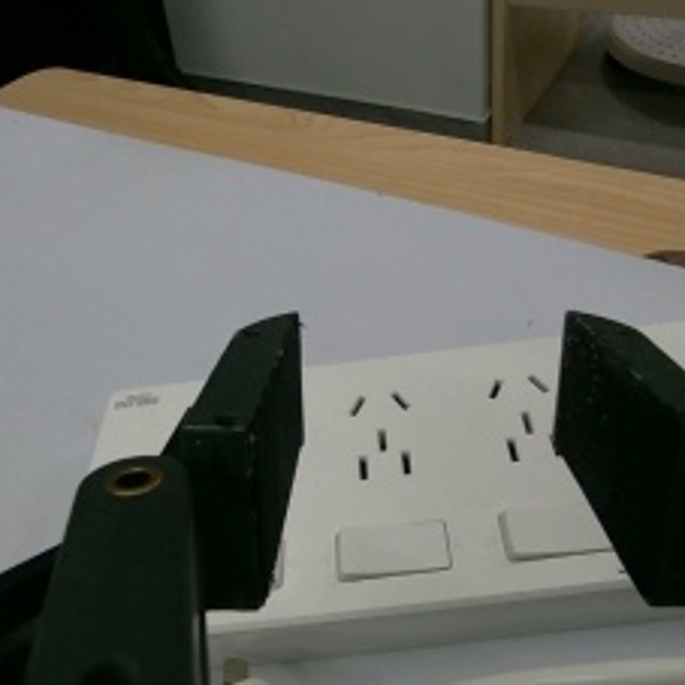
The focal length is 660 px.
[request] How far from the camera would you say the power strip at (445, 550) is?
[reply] 17.0 centimeters
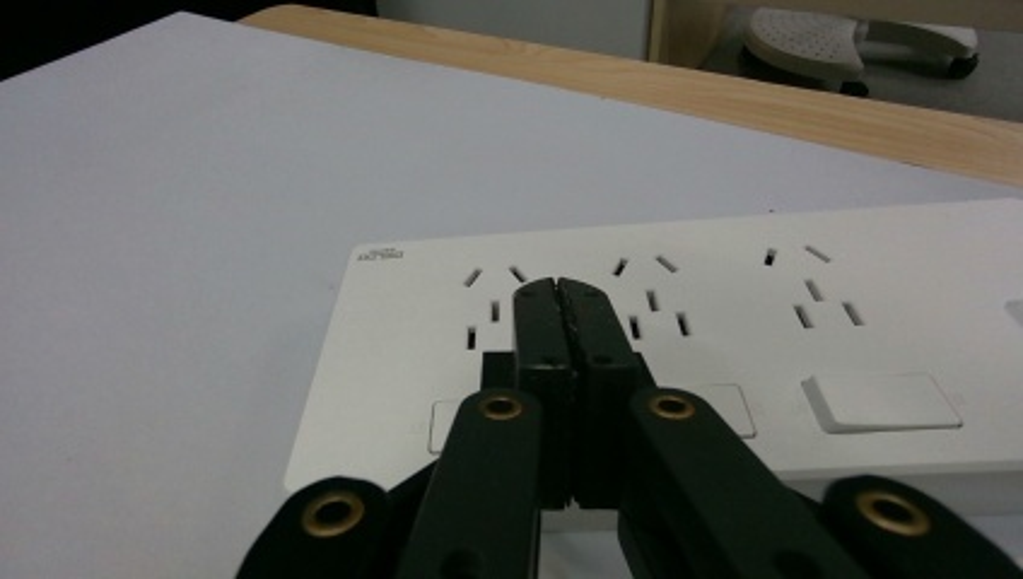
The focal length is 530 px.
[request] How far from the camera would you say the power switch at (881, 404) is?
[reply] 11.6 centimeters
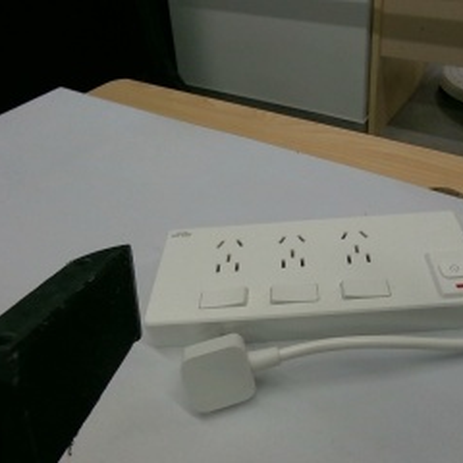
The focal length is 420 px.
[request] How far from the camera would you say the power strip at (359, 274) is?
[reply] 26.9 centimeters
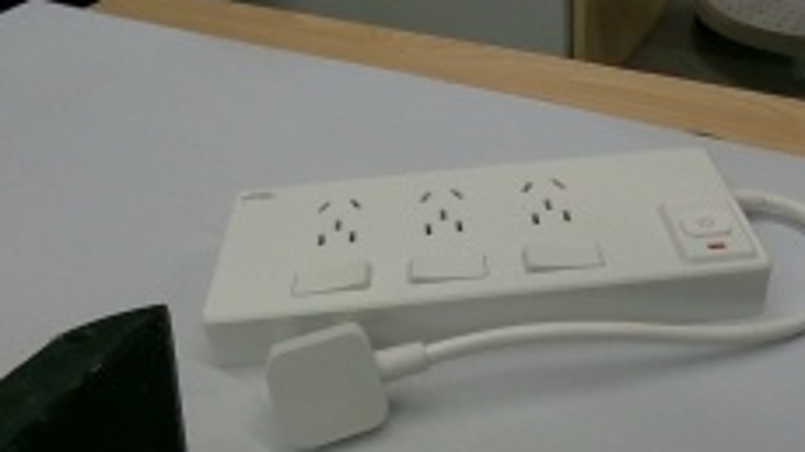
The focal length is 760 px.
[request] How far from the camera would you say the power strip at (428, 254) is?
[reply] 29.9 centimeters
